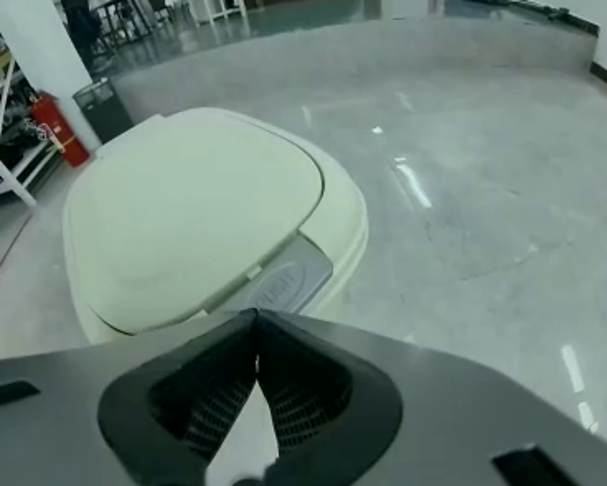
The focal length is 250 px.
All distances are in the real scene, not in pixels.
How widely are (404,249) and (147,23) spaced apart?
4.626 m

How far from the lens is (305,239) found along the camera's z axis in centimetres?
14.2

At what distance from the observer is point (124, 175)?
0.172 m

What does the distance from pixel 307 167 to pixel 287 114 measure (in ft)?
3.070

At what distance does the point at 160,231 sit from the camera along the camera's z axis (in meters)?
0.140

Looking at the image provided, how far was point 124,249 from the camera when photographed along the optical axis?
0.454ft

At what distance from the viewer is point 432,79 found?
3.395ft

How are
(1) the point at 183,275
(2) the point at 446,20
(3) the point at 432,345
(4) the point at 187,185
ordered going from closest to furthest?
(1) the point at 183,275 → (4) the point at 187,185 → (3) the point at 432,345 → (2) the point at 446,20

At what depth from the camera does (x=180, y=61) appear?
912mm

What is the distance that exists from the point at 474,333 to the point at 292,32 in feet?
4.190

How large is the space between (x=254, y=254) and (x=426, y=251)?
520mm

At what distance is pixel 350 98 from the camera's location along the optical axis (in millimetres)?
992

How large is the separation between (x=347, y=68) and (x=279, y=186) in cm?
125.0

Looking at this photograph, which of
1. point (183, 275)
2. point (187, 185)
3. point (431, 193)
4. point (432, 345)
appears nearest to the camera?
point (183, 275)

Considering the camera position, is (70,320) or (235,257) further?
(70,320)

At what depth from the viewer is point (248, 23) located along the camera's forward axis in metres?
1.237

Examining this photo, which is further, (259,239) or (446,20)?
(446,20)

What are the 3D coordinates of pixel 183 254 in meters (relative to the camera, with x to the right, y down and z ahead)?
(-0.071, 0.009, 0.140)

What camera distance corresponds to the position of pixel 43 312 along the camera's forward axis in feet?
1.668

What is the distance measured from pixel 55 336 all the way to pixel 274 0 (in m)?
3.219

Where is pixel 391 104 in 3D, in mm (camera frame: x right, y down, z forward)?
(388, -558, 927)

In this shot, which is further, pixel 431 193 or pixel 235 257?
pixel 431 193

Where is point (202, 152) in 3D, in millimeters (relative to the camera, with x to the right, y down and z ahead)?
(-87, -77, 191)
